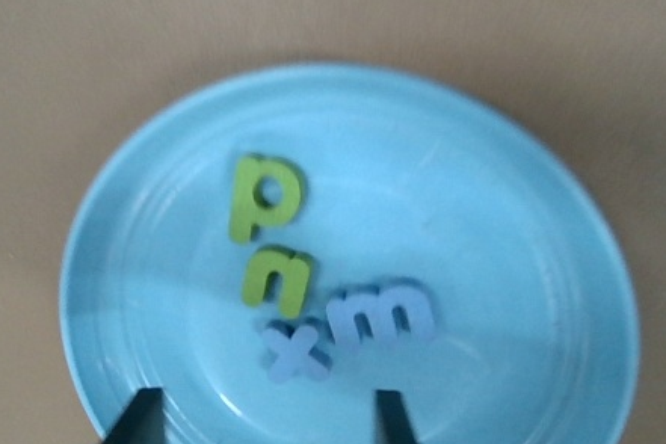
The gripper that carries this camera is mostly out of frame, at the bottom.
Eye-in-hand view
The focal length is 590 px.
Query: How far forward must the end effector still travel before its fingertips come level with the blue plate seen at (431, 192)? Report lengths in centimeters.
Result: Around 4.3 centimeters
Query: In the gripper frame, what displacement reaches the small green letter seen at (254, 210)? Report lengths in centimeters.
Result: Left 0.7 centimeters, up 6.1 centimeters, forward 5.1 centimeters
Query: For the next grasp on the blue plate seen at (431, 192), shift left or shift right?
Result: Right
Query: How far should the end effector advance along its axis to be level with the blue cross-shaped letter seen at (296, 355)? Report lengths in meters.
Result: Around 0.061 meters
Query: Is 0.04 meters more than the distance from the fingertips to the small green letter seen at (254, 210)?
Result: Nope
